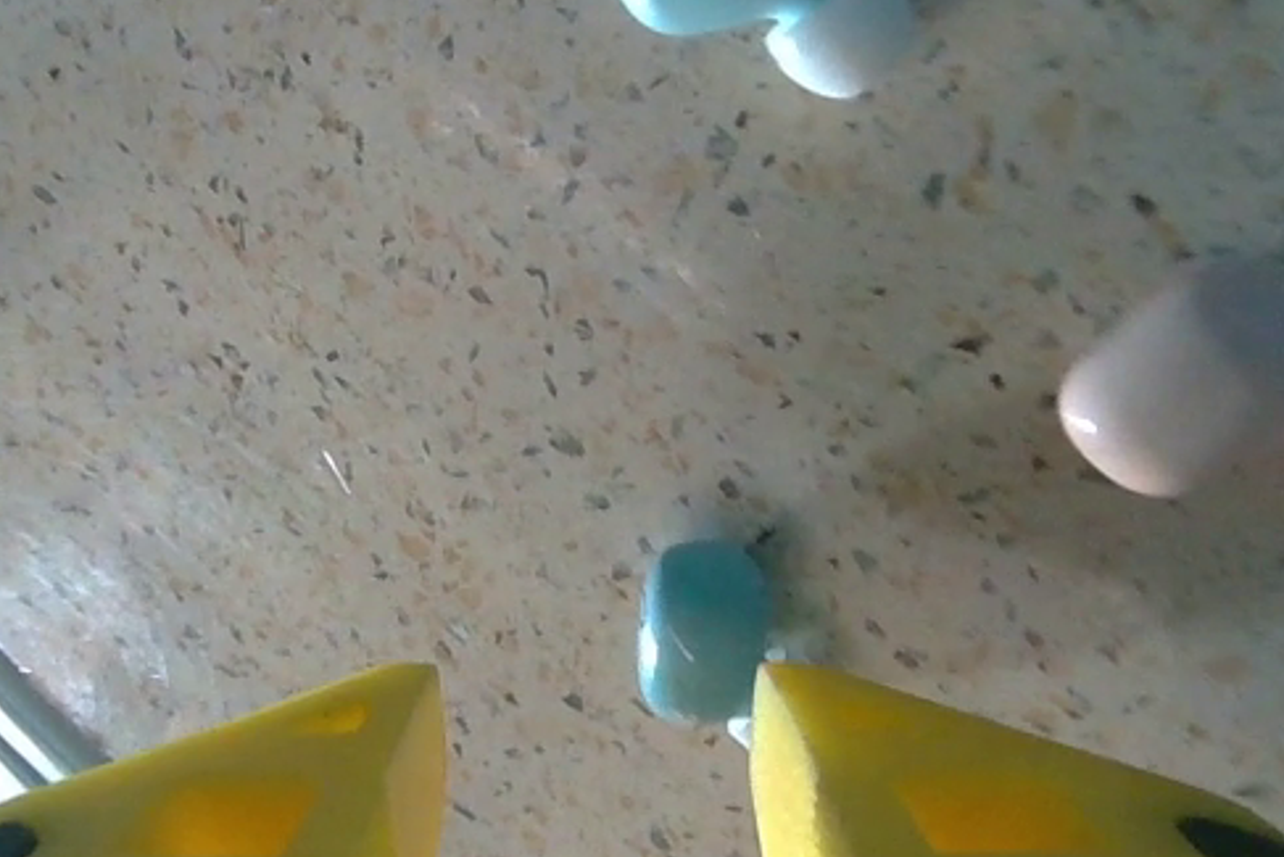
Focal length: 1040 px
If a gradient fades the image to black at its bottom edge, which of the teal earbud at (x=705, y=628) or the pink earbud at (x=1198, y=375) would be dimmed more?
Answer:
The teal earbud
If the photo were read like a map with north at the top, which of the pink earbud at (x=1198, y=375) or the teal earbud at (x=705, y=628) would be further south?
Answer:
The teal earbud
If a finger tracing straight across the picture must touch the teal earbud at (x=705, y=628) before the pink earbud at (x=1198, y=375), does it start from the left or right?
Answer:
Left
